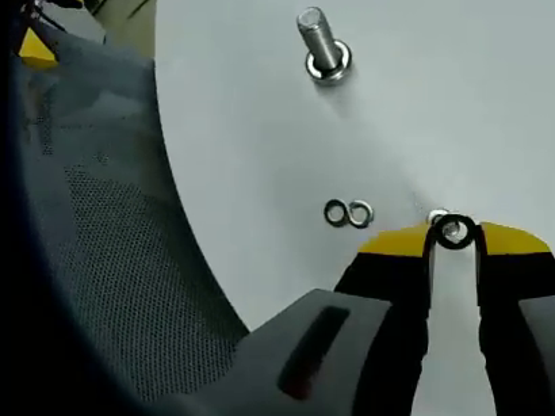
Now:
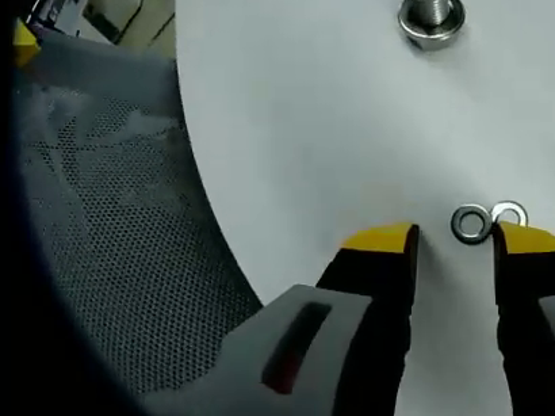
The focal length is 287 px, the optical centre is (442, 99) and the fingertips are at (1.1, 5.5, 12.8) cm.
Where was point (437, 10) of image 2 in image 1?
[330, 59]
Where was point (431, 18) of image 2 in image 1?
[326, 65]
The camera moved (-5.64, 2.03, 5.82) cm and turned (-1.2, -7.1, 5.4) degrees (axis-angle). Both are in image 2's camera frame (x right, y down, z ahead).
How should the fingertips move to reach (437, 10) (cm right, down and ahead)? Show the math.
Match in image 1: (330, 59)
Lens distortion: too large to triangulate
Depth ≈ 14.4 cm
Right of the camera ≈ -0.2 cm
Down from the camera ≈ -4.7 cm
Offset = (right, down, depth) − fingertips = (-0.2, -4.7, 14.4) − (1.1, 5.5, 12.8) = (-1.3, -10.2, 1.6) cm
If I closed now, would that point be between the fingertips? no
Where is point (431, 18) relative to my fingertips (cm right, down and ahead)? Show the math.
Match in image 1: (326, 65)
Lens distortion: too large to triangulate
Depth ≈ 14.8 cm
Right of the camera = (x − centre x) × depth / focal length = (431 − 442) × 14.8 / 287 = -0.6 cm
Down from the camera = (y − centre y) × depth / focal length = (18 − 99) × 14.8 / 287 = -4.2 cm
Offset = (right, down, depth) − fingertips = (-0.6, -4.2, 14.8) − (1.1, 5.5, 12.8) = (-1.7, -9.7, 2.0) cm
If I closed now, would that point be between the fingertips? no
